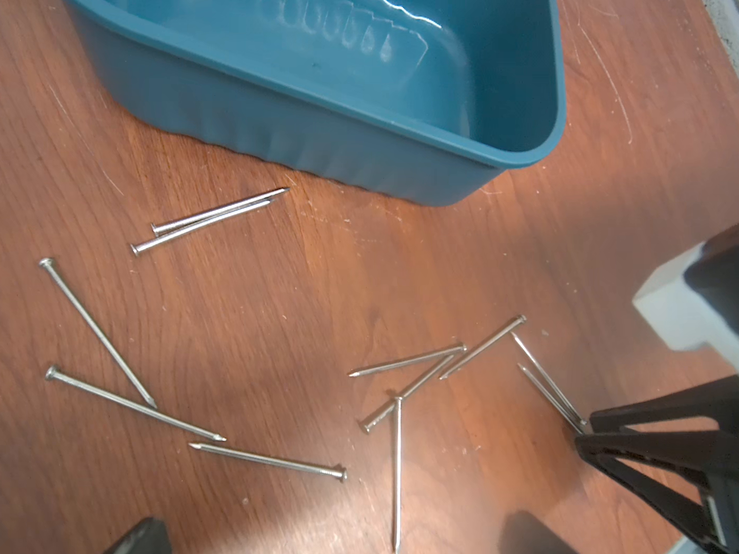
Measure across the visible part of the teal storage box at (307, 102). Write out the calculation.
Actual size ≈ 22.0 cm
Opposite edges: (119, 102), (564, 102)
Apparent size = 564 - 119 = 445 px
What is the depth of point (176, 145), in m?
0.183
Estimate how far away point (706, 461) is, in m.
0.152
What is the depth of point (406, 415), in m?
0.198
